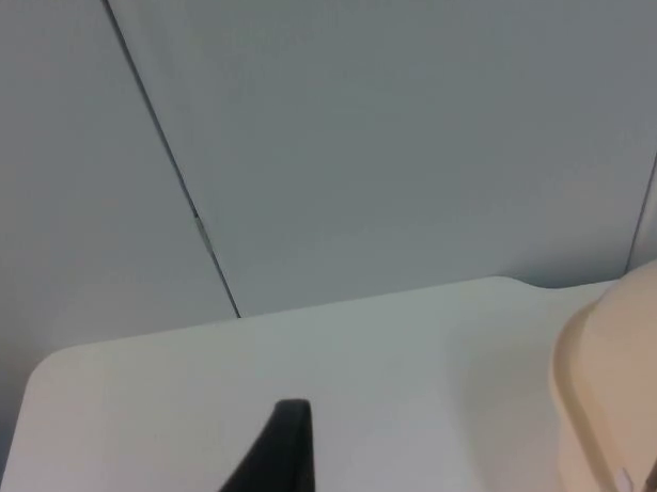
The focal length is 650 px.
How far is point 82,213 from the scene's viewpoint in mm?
547

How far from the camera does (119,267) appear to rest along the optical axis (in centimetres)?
59.7

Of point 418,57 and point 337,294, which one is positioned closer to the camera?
point 418,57

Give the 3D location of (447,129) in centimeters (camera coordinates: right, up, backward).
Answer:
(9.4, 9.2, -52.0)

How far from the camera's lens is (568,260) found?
2.144 feet

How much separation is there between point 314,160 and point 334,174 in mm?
23

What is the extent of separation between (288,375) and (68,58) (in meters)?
0.329

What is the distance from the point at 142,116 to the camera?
0.484m

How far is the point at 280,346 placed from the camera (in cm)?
63.9

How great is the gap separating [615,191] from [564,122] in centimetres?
10.6

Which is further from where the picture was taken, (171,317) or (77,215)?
(171,317)

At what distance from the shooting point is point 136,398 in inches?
24.44

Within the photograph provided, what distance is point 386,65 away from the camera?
1.549 ft

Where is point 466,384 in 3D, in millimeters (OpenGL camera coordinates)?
(122, -123, -579)

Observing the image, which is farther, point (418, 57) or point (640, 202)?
point (640, 202)

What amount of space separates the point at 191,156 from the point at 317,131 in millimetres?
100

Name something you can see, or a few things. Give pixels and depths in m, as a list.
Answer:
- grey partition wall [387,143]: 0.524 m
- box [611,399]: 0.371 m

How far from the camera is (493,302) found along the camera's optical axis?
0.639 meters
